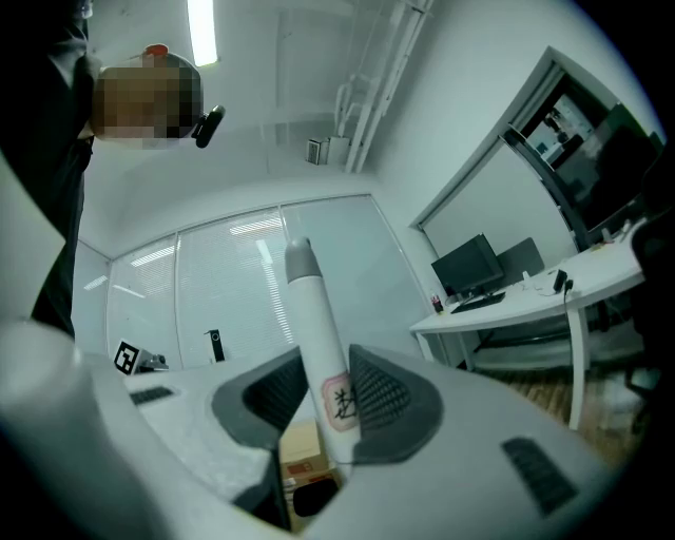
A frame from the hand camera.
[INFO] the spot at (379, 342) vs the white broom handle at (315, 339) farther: the spot at (379, 342)
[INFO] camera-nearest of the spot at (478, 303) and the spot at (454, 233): the spot at (478, 303)
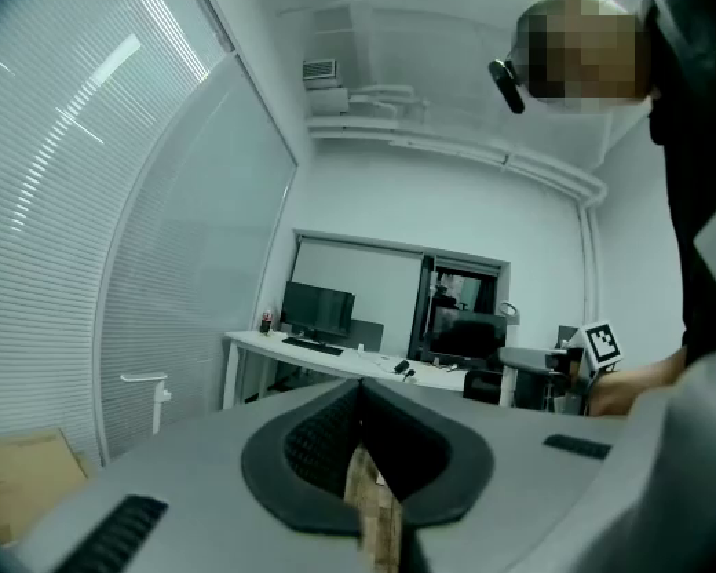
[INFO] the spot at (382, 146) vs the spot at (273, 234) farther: the spot at (382, 146)
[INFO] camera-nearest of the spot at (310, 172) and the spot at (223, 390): the spot at (223, 390)
